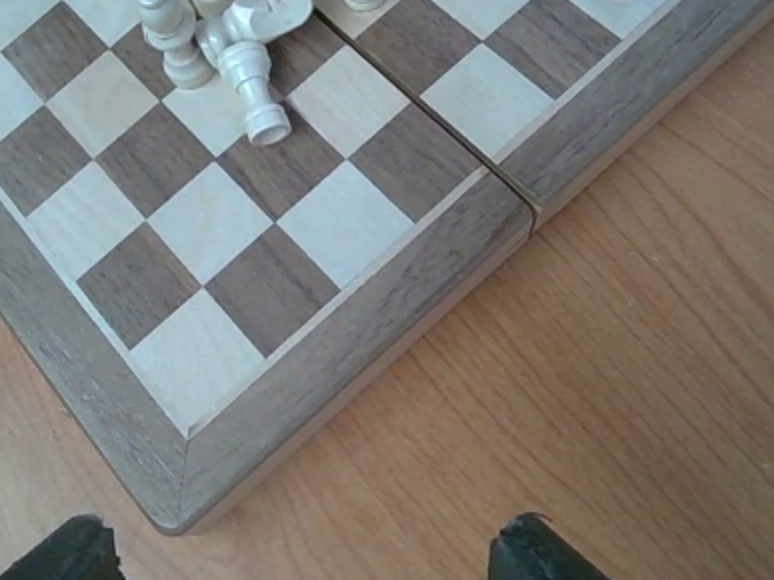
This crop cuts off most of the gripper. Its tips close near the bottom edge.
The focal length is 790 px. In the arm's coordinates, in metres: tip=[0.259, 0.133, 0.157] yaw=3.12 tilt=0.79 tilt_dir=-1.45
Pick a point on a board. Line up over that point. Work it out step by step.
Board: pixel (205, 287)
Going straight down, the gripper lands at: (377, 555)
Offset right in the picture ~ -0.049 m
Offset up in the picture ~ 0.078 m
Picture right, in the arm's axes = (cos(yaw), sin(yaw)) = (cos(3.12), sin(3.12)) = (-1.000, 0.022)
Picture up, in the arm's axes = (-sin(yaw), cos(yaw)) = (-0.022, -1.000)
Move = offset right * picture right + offset up * picture up = -0.049 * (-1.000, 0.022) + 0.078 * (-0.022, -1.000) = (0.047, -0.079) m
Goal = tip + move = (0.259, 0.133) + (0.047, -0.079) = (0.306, 0.054) m
Length of the move = sqrt(0.047**2 + (-0.079)**2) = 0.092 m
Lined up to begin with (within 0.02 m)? 0.092 >= 0.02, so no
